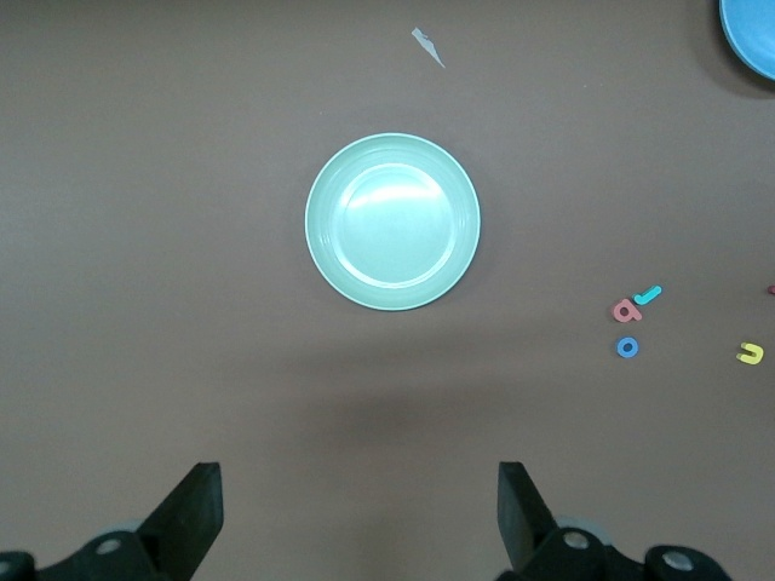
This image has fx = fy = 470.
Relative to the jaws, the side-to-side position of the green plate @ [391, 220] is 10 mm to the right.
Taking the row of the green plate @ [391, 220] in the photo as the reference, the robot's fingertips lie below it.
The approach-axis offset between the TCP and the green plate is 394 mm.
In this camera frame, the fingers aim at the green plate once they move up.
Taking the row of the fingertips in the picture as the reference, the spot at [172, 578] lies below it.
